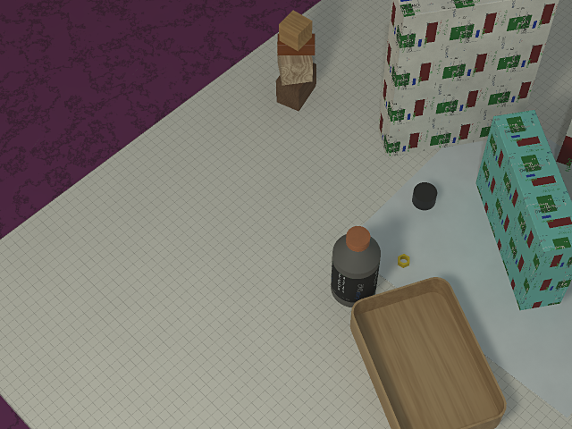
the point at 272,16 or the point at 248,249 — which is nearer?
the point at 248,249

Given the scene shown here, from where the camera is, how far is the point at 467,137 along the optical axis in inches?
57.79

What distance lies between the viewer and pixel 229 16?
8.128ft

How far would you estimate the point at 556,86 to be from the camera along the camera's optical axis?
5.050 feet

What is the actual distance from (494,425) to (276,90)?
59.0 centimetres

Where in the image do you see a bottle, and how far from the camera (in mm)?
[355,266], 1257 mm

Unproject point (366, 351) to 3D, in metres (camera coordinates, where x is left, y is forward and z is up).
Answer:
(-0.102, 1.262, -0.173)

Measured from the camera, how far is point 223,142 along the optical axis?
1490 mm

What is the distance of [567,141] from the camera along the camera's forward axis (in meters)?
1.337

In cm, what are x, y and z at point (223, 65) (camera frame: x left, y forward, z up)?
(14.9, 239.3, 35.7)

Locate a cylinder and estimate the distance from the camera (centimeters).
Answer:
(424, 196), 140.8 centimeters

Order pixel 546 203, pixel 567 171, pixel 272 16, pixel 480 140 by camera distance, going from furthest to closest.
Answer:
1. pixel 272 16
2. pixel 480 140
3. pixel 567 171
4. pixel 546 203

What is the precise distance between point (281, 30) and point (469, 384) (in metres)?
0.553

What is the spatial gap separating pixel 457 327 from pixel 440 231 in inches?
5.90

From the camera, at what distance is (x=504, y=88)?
1.384 m

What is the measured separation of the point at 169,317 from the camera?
1337 mm

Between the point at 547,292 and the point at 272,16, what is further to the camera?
the point at 272,16

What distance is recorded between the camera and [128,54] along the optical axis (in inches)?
95.13

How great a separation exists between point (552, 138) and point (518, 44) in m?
0.229
